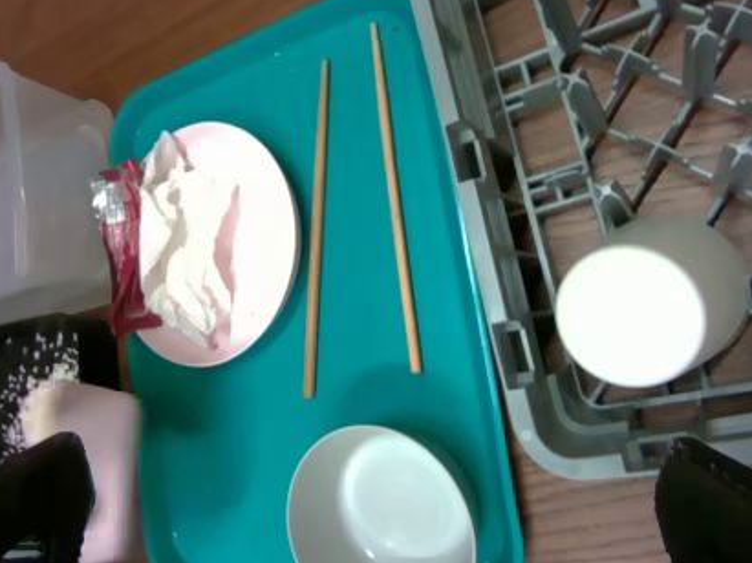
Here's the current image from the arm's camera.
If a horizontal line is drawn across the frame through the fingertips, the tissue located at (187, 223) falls above it.
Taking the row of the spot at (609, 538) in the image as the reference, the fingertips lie above it.
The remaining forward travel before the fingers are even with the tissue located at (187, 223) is 35 centimetres.
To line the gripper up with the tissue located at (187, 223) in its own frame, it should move 14 centimetres to the left and 10 centimetres down.
